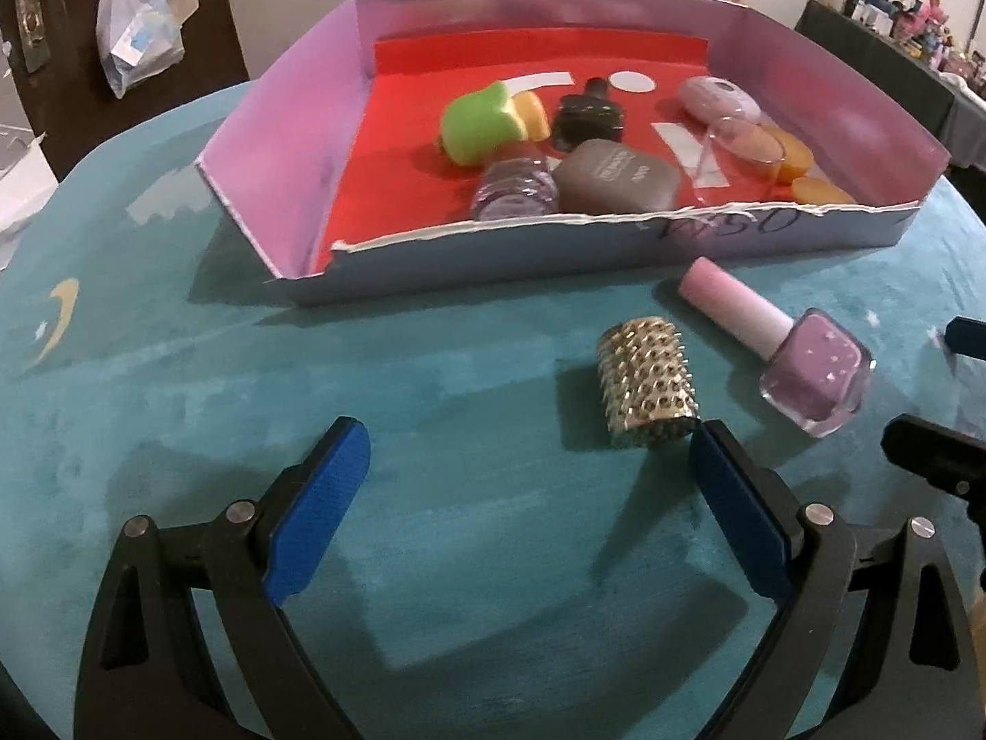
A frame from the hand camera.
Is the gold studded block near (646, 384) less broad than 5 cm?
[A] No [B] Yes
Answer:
B
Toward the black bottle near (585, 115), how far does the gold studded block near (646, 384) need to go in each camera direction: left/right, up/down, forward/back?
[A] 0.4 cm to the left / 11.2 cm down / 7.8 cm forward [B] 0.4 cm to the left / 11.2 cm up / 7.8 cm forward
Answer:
B
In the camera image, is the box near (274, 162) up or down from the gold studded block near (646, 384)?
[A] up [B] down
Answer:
A
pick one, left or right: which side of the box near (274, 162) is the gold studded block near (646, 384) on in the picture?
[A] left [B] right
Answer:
B
